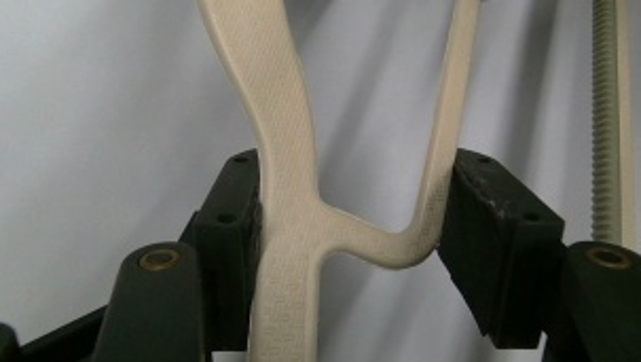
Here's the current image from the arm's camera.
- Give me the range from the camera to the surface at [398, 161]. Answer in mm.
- 133 mm
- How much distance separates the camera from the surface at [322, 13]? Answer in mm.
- 139 mm
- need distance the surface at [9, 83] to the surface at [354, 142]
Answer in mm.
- 88 mm
